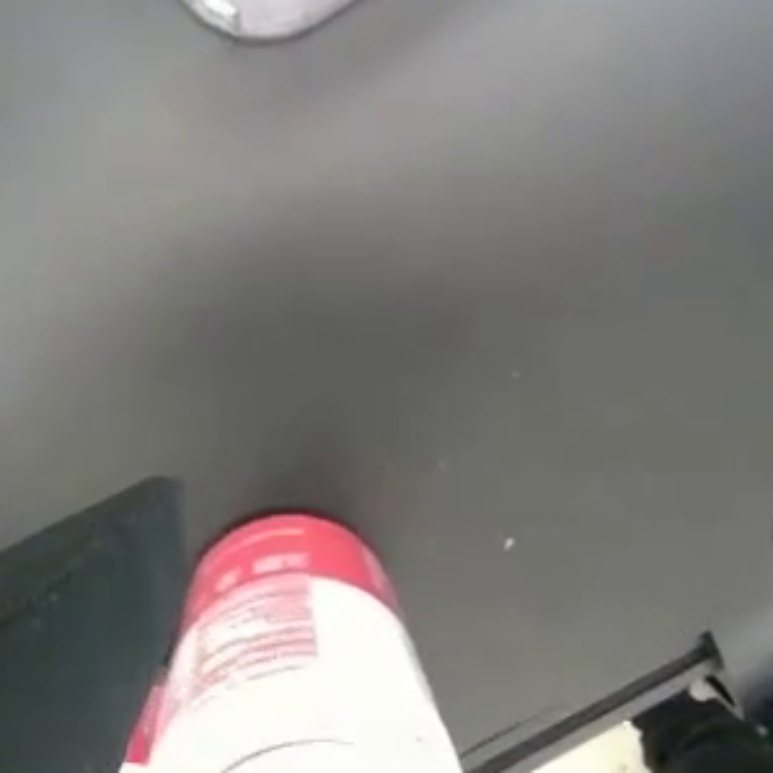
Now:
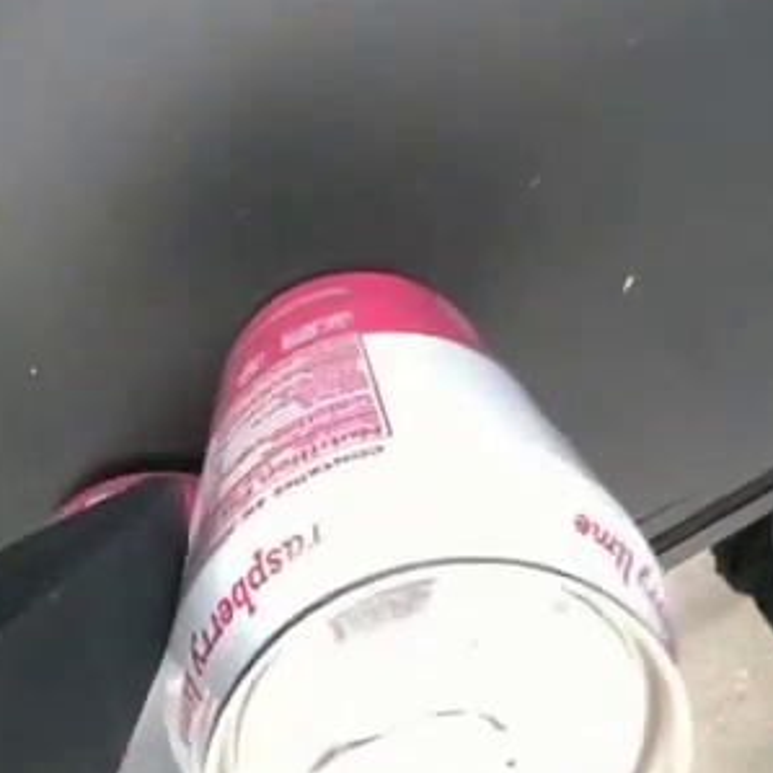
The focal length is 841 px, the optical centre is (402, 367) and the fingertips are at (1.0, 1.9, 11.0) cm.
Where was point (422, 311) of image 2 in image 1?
[352, 562]
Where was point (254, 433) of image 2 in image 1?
[233, 632]
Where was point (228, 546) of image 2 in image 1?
[208, 707]
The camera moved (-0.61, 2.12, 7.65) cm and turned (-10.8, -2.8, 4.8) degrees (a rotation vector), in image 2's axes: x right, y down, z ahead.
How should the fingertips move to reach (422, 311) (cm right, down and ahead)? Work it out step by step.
Same point in image 1: (352, 562)
Lens distortion: small
Without the rotation = (352, 562) rotated by (10.8, 2.8, -4.8) degrees = (403, 402)
Parallax in y = 402 − 311 = 91 px
Pixels from centre = 402 − 367 = 35 px
Depth = (focal length × move down − pixels from centre × move ahead) ÷ parallax = (841 × 2.12 − 35 × 7.65) ÷ 91 = (1782.92 − 267.75) ÷ 91 = 1515.17 ÷ 91 = 16.7 cm
Right of the camera = (x − centre x) × depth ÷ focal length = (422 − 402) × 16.7 ÷ 841 = 0.4 cm
Down from the camera = (y − centre y) × depth ÷ focal length = (311 − 367) × 16.7 ÷ 841 = -1.1 cm
Offset = (right, down, depth) − fingertips = (0.4, -1.1, 16.7) − (1.0, 1.9, 11.0) = (-0.6, -3.0, 5.7) cm
Between the fingers? no
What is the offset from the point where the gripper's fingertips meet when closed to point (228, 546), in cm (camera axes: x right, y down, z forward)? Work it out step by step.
Same point in image 1: (208, 707)
Lens distortion: too large to triangulate
Depth by eye ≈ 9.7 cm
Right of the camera = (x − centre x) × depth ÷ focal length = (228 − 402) × 9.7 ÷ 841 = -2.0 cm
Down from the camera = (y − centre y) × depth ÷ focal length = (546 − 367) × 9.7 ÷ 841 = 2.1 cm
Offset = (right, down, depth) − fingertips = (-2.0, 2.1, 9.7) − (1.0, 1.9, 11.0) = (-3.0, 0.2, -1.3) cm
Between the fingers? maybe
